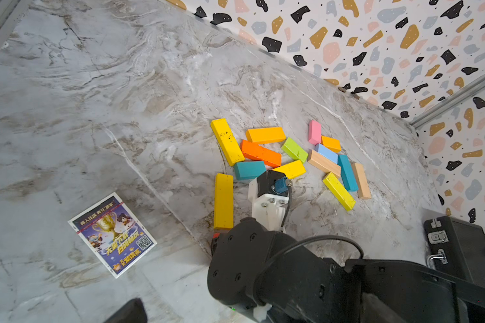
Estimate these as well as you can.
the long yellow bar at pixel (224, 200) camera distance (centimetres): 36.6
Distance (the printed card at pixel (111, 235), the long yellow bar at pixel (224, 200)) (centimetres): 16.2
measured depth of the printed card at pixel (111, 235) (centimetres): 27.9
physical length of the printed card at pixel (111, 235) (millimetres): 86
